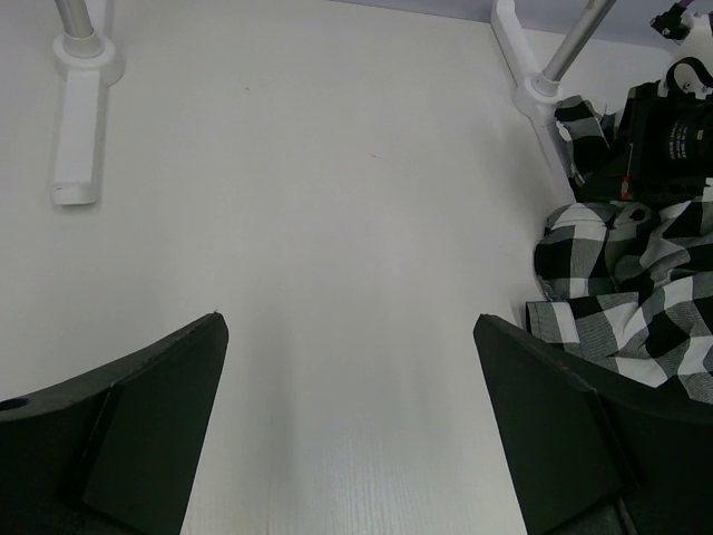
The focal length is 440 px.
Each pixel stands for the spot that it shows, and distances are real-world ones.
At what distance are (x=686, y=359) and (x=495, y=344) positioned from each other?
37.4 centimetres

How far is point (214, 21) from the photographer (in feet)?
1.72

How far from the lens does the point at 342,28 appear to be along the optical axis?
1.864ft

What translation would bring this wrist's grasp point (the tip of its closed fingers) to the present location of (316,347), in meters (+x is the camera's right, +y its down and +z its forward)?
(-0.033, 0.044, 0.215)

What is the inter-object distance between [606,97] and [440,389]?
1.703 feet

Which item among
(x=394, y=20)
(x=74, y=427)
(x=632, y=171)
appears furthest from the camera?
(x=394, y=20)

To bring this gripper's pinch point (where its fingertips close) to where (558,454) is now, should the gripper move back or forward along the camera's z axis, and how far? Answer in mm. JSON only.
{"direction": "back", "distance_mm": 57}

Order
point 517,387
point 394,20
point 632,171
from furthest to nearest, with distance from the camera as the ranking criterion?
1. point 394,20
2. point 632,171
3. point 517,387

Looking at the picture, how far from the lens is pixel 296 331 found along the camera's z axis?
367 mm

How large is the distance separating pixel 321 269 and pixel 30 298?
0.764ft

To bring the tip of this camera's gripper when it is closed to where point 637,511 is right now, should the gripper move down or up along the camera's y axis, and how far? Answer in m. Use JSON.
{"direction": "down", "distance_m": 0.020}

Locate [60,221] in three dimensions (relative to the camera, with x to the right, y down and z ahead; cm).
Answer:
(-25.6, -4.3, 37.0)

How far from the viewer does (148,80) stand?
1.517 feet

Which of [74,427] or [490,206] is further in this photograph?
[490,206]

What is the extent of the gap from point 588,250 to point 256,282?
32.9 cm

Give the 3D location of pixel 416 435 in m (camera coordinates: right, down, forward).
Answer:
(0.046, 0.131, 0.348)

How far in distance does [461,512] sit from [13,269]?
0.40 meters

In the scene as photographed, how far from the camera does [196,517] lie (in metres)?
0.29

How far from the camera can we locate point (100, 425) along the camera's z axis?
0.08m

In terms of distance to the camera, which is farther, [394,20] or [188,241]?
[394,20]

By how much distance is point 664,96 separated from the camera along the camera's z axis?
366 mm

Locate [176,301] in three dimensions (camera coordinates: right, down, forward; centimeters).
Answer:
(-15.0, 2.5, 35.8)

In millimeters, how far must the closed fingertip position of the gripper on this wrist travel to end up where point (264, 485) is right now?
220

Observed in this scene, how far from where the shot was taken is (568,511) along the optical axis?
0.290ft

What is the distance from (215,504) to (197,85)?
41.2 cm

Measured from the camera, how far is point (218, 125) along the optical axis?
1.483ft

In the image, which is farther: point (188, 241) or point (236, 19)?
point (236, 19)
